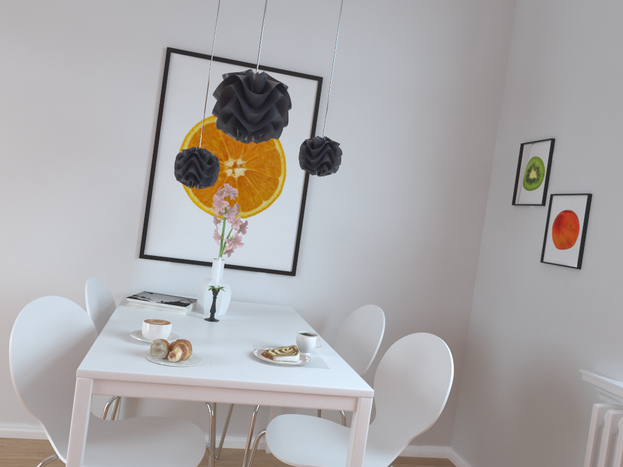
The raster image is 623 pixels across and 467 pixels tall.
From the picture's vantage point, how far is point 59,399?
69.4 inches

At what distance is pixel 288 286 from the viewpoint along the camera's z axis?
285 centimetres

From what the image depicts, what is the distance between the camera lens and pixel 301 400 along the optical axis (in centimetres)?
155

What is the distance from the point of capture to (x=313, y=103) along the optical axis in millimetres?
2820

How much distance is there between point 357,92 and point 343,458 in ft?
6.02

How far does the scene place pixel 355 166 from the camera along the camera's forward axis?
2.89m

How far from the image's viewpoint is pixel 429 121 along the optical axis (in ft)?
9.73

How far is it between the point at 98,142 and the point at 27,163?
0.34m

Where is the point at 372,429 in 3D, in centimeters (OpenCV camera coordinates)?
(30, 78, 209)

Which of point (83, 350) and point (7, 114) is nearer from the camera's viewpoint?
point (83, 350)

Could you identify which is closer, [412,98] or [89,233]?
[89,233]

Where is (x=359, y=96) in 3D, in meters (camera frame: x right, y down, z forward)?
(0.34, -0.70, 2.88)

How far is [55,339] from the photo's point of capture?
5.90 ft

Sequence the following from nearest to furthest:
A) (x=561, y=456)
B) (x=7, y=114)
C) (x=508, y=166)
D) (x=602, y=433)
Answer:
(x=602, y=433), (x=561, y=456), (x=7, y=114), (x=508, y=166)

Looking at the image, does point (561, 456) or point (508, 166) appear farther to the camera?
point (508, 166)

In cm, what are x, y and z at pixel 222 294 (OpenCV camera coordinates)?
(-31, 29, 234)

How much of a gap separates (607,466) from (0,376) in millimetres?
2609

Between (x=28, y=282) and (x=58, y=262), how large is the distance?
17 centimetres

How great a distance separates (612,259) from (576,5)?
1.24 meters

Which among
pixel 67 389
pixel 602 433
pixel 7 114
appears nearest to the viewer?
pixel 67 389

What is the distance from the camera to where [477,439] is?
2848 mm

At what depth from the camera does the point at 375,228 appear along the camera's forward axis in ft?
9.62

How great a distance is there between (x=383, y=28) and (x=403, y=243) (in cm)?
116
